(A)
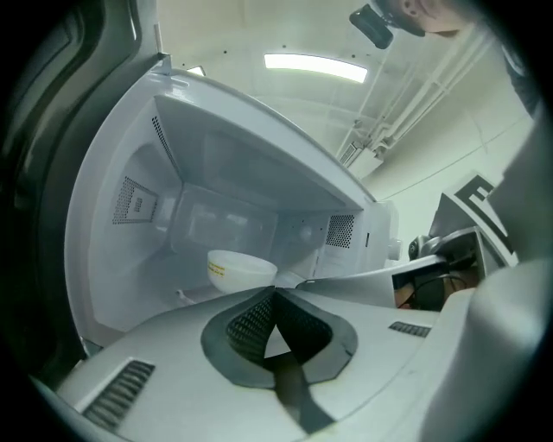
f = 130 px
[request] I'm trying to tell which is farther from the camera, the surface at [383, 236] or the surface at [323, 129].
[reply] Looks like the surface at [323, 129].
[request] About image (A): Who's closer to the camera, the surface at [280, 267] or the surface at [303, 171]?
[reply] The surface at [303, 171], I think.
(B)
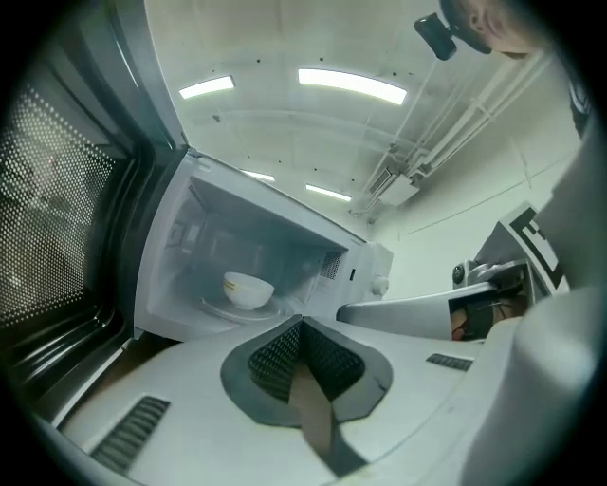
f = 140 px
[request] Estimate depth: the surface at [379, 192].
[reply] 268.7 cm, roughly.
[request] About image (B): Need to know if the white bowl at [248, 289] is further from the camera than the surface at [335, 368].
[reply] yes
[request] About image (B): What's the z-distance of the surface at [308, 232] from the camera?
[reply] That's 22.7 cm.
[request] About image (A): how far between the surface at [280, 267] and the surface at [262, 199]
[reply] Somewhere around 17.3 cm.
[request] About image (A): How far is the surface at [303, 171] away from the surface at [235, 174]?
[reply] Just about 10.7 cm.
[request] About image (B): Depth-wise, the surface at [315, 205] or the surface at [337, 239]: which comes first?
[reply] I'd say the surface at [337, 239].
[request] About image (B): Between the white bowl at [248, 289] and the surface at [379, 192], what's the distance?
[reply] About 319.9 cm.
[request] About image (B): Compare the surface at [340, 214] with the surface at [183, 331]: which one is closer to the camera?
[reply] I'd say the surface at [183, 331].
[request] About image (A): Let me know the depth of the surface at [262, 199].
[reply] It's 29.8 cm away.
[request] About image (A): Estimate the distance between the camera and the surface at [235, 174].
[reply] 18.4 cm.
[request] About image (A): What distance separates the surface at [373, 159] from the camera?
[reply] Somewhere near 206.7 cm.
